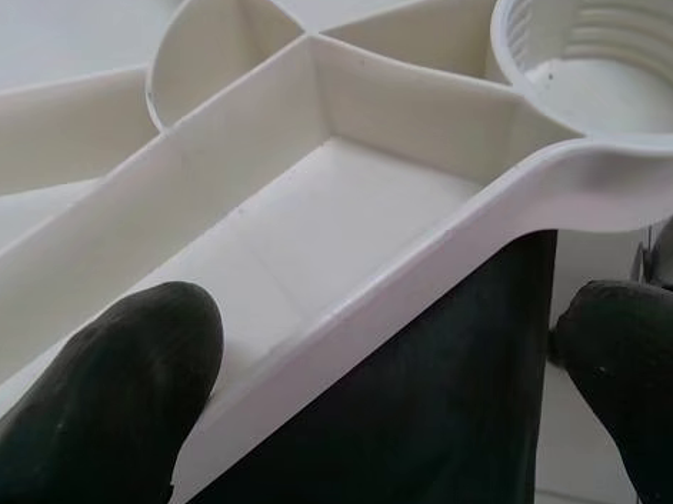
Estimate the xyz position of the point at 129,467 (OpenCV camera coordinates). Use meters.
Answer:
(-0.024, 0.025, 0.064)

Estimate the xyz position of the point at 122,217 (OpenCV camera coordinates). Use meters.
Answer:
(-0.047, -0.007, 0.126)

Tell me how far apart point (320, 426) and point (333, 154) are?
6.5 centimetres

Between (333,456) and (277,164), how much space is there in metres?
0.070

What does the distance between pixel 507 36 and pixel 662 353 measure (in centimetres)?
7.3

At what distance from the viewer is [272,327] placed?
0.125 metres

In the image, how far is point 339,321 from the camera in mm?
101

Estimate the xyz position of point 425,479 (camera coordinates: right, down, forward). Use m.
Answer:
(0.019, 0.049, 0.121)

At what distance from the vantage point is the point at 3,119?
0.478 feet

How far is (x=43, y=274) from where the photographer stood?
122 mm

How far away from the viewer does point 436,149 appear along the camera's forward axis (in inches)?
5.26

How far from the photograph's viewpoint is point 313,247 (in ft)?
0.435

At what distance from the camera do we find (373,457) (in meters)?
0.123

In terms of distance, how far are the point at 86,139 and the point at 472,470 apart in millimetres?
123

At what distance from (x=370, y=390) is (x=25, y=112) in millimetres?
110

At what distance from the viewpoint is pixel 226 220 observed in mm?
140

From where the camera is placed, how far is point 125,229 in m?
0.128
